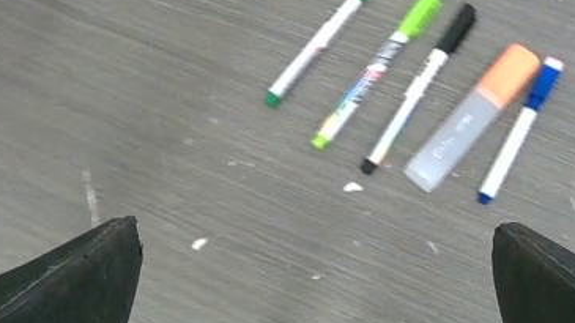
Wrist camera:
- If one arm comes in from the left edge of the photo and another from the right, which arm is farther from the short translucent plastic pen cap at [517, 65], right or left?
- Left.
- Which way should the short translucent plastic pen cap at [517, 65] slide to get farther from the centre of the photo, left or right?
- Right.
